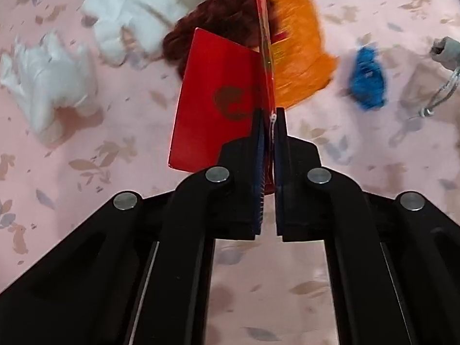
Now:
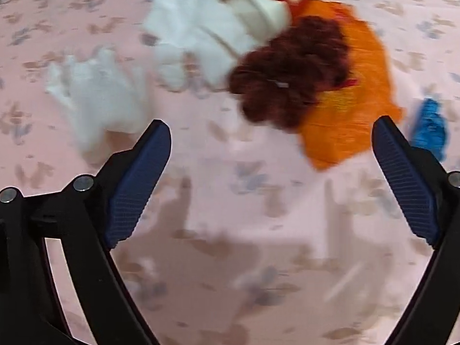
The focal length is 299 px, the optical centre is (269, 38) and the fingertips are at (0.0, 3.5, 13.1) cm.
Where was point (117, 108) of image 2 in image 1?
[64, 86]
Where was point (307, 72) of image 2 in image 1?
[235, 31]
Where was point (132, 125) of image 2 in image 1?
[78, 99]
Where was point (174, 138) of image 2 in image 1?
[118, 110]
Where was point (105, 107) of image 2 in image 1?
[53, 86]
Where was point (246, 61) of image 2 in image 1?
[177, 27]
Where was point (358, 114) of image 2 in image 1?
[290, 65]
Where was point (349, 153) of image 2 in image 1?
[286, 104]
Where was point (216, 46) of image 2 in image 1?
[151, 18]
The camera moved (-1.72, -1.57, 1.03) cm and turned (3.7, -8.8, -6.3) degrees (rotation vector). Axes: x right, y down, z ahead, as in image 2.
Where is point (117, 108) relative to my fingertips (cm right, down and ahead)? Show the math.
Match in image 1: (64, 86)
Lens distortion: too large to triangulate
Estimated depth ≈ 15.4 cm
Right of the camera ≈ -8.8 cm
Down from the camera ≈ 4.1 cm
Offset = (right, down, depth) - fingertips = (-8.8, 4.1, 15.4) - (0.0, 3.5, 13.1) = (-8.8, 0.6, 2.3) cm
If I closed now, would that point be between the fingertips? no
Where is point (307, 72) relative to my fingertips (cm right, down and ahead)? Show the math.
Match in image 1: (235, 31)
Lens distortion: small
With the camera's turn undone = (235, 31) rotated by (-3.7, 8.8, 6.3) degrees = (281, 49)
Shift in x = 281 - 307 = -26 px
Pixels from centre = 281 - 269 = 12 px
Depth = (focal length × move right - pixels from centre × move ahead) / shift = (299 × (-1.72) - 12 × 1.03) / (-26) = (-514.28 - 12.36) / (-26) = -526.64 / (-26) = 20.3 cm
Right of the camera = (x - centre x) × depth / focal length = (307 - 269) × 20.3 / 299 = 2.6 cm
Down from the camera = (y - centre y) × depth / focal length = (72 - 38) × 20.3 / 299 = 2.3 cm
Offset = (right, down, depth) - fingertips = (2.6, 2.3, 20.3) - (0.0, 3.5, 13.1) = (2.6, -1.2, 7.2) cm
If I closed now, would that point be between the fingertips? no
